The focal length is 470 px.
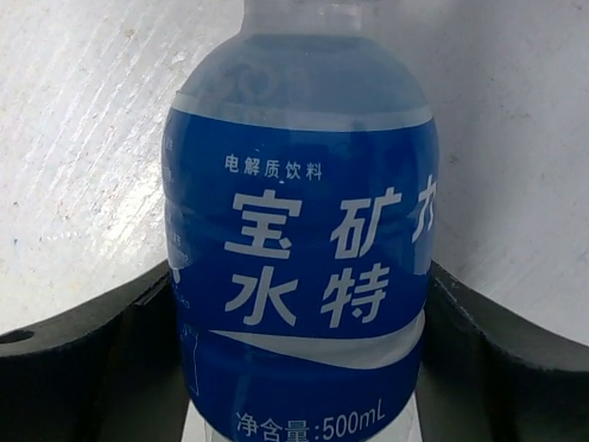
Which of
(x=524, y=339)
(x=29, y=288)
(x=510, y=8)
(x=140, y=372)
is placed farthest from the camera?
(x=29, y=288)

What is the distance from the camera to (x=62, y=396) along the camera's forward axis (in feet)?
0.225

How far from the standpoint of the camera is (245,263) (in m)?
0.084

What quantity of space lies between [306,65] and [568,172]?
9.6 centimetres

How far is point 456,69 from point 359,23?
4.3 cm

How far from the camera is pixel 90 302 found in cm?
9.9

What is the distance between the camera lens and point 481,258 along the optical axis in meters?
0.148

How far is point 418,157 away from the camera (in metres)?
0.090

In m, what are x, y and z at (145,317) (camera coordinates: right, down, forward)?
(-0.030, 0.020, 0.097)

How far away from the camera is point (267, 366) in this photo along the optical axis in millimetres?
89

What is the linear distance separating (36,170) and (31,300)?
1.92 inches

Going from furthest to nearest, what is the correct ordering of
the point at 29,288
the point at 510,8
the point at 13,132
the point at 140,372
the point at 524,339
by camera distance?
the point at 29,288, the point at 13,132, the point at 510,8, the point at 140,372, the point at 524,339

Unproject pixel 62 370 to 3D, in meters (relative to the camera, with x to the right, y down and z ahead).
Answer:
(-0.033, 0.021, 0.068)

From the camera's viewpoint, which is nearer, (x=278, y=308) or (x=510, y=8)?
(x=278, y=308)

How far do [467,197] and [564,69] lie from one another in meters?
0.045

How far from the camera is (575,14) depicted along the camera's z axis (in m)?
0.118

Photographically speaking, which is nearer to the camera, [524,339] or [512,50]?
[524,339]

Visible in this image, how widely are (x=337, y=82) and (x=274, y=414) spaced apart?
6.4 cm

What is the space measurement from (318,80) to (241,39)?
0.022 meters

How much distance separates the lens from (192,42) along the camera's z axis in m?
0.131

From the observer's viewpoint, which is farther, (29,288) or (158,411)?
(29,288)

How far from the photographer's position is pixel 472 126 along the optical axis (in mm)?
132

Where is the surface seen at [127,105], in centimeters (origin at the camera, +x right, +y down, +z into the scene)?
(-4.9, -3.5, 14.0)
